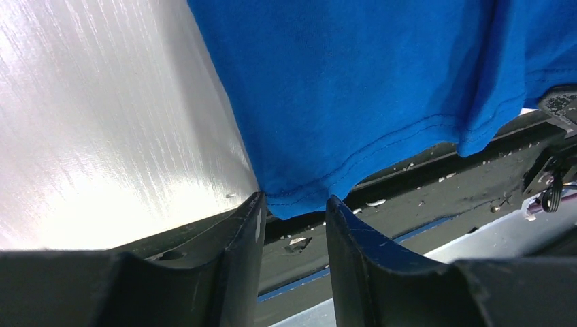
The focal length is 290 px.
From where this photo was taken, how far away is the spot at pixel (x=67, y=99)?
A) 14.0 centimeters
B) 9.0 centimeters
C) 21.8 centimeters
B)
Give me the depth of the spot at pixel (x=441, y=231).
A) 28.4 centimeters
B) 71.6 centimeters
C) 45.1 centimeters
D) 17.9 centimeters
A)
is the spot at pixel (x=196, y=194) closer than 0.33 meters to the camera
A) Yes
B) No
A)
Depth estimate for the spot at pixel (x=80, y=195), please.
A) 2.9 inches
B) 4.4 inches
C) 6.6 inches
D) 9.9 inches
B)
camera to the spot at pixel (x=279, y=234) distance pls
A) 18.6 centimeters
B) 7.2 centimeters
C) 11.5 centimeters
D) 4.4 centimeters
A)
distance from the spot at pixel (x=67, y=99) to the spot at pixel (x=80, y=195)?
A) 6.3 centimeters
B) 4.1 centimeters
B)
